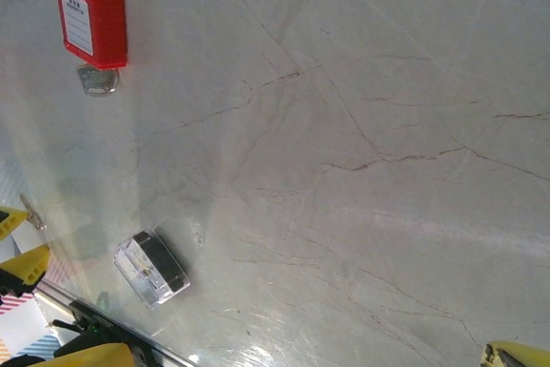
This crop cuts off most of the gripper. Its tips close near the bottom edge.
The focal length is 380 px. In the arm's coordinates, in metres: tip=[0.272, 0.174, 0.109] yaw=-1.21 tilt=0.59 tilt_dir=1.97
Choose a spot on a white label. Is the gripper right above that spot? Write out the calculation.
White label: at (77, 20)
Where the gripper would land: (430, 211)
Error right in the picture ≈ -0.216 m
Error up in the picture ≈ 0.081 m
Picture right, in the arm's axes = (cos(yaw), sin(yaw)) = (cos(-1.21), sin(-1.21)) = (0.353, -0.936)
Picture up, in the arm's axes = (-sin(yaw), cos(yaw)) = (0.936, 0.353)
Move = error right × picture right + error up × picture up = -0.216 × (0.353, -0.936) + 0.081 × (0.936, 0.353) = (0.000, 0.231) m
Target = tip + move = (0.272, 0.174) + (0.000, 0.231) = (0.272, 0.405) m
Length of the move = √(0.000² + 0.231²) = 0.231 m
Lined up (within 0.02 m)? 0.231 ≥ 0.02, so no
